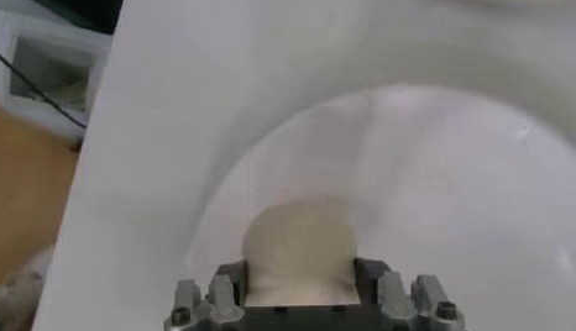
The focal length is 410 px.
In this image, the depth of the spot at (x=303, y=198) is roughly 28.3 cm.
The distance from the camera to the spot at (x=82, y=284) is 29.0 cm.
Measured point to point, the spot at (x=371, y=135) and the spot at (x=74, y=156) are 98.7 cm apart.
